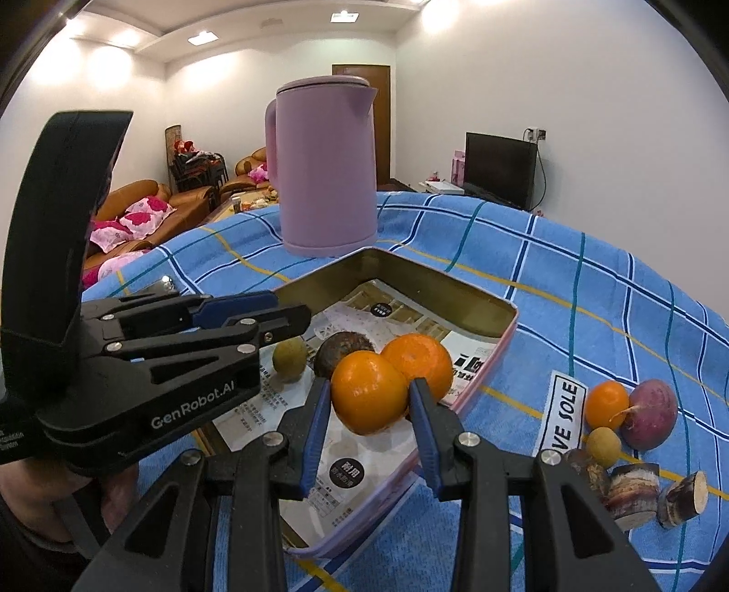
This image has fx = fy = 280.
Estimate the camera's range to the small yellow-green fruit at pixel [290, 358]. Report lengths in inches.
Estimated at 6.9 in.
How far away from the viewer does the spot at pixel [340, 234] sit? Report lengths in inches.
About 13.3 in.
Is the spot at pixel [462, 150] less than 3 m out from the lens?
yes
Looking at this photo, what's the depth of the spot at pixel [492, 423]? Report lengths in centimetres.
About 15.9 cm from the camera.
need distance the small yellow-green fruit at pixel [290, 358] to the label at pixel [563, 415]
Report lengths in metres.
That's roughly 0.196 m.
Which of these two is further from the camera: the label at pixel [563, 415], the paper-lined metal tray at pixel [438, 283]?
Looks like the paper-lined metal tray.
